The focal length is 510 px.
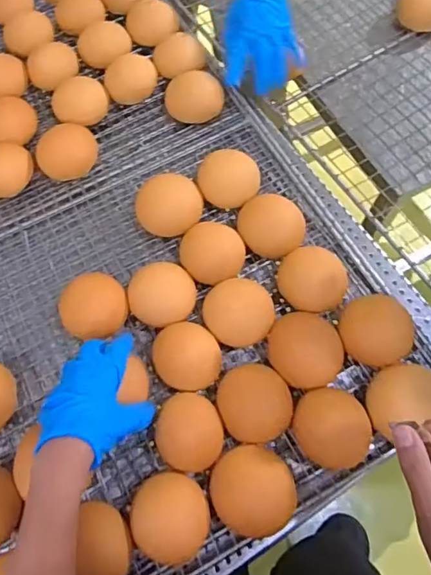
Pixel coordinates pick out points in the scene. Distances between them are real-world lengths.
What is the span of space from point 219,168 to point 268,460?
0.35 metres

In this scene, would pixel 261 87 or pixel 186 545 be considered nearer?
pixel 186 545

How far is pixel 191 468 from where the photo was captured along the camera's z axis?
21.40 inches

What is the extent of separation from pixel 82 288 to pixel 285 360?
0.24 meters

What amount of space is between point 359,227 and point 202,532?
0.40 metres

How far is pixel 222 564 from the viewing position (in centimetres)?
56.5

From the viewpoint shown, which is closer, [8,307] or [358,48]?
[8,307]

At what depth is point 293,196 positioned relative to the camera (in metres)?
0.69

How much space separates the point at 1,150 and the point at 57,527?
1.475ft

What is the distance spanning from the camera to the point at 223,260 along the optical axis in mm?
607

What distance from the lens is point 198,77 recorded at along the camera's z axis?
0.69m

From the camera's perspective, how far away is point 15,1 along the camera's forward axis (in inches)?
28.61

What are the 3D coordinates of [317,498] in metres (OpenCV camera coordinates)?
(0.099, 0.205, 0.564)

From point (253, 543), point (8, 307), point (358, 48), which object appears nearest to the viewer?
point (253, 543)

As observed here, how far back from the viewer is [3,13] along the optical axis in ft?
2.39

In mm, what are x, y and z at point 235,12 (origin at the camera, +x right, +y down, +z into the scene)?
(30, -396, 685)

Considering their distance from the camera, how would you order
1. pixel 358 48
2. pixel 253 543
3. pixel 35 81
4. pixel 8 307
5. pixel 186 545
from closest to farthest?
pixel 186 545 < pixel 253 543 < pixel 8 307 < pixel 35 81 < pixel 358 48

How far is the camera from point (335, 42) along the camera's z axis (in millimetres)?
789

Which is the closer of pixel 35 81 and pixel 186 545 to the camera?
pixel 186 545

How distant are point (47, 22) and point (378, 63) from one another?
51.7cm

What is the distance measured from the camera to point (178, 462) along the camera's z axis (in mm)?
541

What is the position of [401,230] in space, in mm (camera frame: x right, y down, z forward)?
(242, -79, 689)

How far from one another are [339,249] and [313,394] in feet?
0.60
